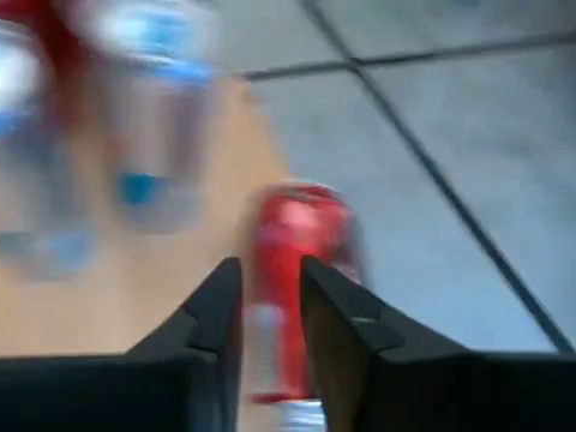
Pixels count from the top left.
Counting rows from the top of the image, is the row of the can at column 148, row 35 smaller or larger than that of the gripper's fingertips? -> smaller
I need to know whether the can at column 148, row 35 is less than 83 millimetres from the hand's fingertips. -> no
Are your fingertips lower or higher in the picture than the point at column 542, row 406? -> higher
